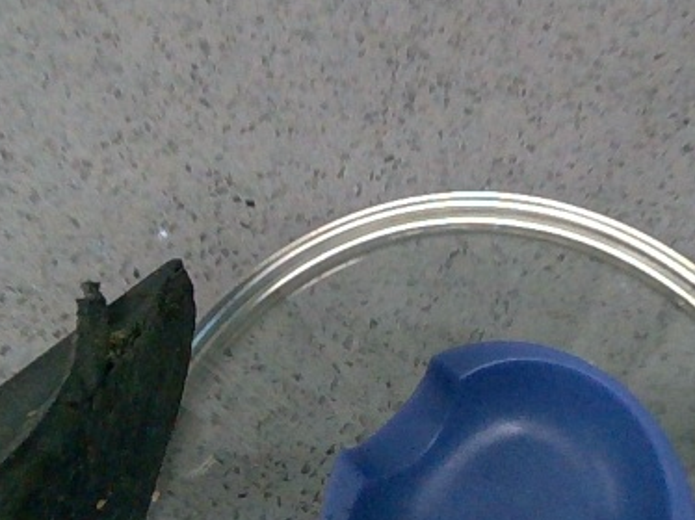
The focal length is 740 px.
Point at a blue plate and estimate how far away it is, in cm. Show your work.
Location: (523, 474)
Endpoints: (335, 466), (681, 466)
Size in the image = 681 - 335 = 346 px
Physical size ~ 5.5 cm
Depth = focal length * physical size / size in the image = 740 * 5.5 / 346 = 11.8 cm
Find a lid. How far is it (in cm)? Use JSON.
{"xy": [314, 350], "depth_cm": 18.1}
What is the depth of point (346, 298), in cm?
18.8
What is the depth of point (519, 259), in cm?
19.5
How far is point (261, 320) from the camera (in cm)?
18.5
